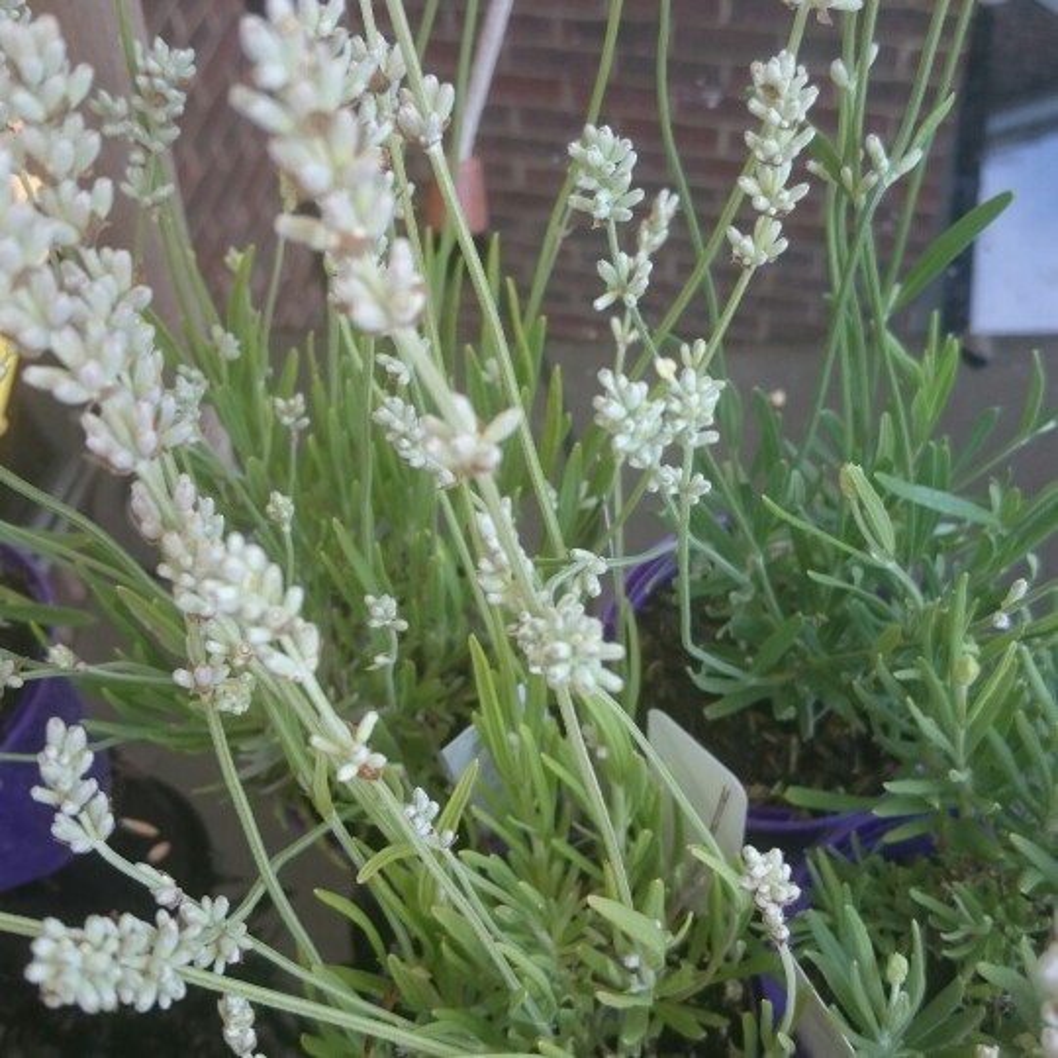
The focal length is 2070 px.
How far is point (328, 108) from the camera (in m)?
0.331
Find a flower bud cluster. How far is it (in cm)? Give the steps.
Position in the image: (132, 957)
Edge pixels: (26, 978), (245, 933)
Size in pixels = √((245 - 26)² + (978 - 933)²) = 224 px
Physical size ≈ 4.7 cm
Depth = focal length × physical size / size in pixels = 2070 × 4.7 / 224 = 43.4 cm
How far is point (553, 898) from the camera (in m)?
0.601
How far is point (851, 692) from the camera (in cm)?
66.4
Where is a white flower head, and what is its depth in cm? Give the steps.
Position in the image: (569, 647)
Edge pixels: (524, 614), (620, 688)
Size in pixels = √((620 - 524)² + (688 - 614)²) = 121 px
Physical size ≈ 2.4 cm
Depth = focal length × physical size / size in pixels = 2070 × 2.4 / 121 = 41.1 cm
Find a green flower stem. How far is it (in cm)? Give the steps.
Position in the image: (502, 353)
Edge pixels: (435, 149), (561, 553)
Size in pixels = √((561 - 435)² + (553 - 149)²) = 423 px
Physical size ≈ 9.8 cm
Depth = focal length × physical size / size in pixels = 2070 × 9.8 / 423 = 48.0 cm
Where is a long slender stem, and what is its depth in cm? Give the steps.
Position in the image: (322, 1013)
Edge pixels: (181, 970), (526, 1057)
Size in pixels = √((526 - 181)² + (1057 - 970)²) = 356 px
Physical size ≈ 8.1 cm
Depth = focal length × physical size / size in pixels = 2070 × 8.1 / 356 = 47.1 cm
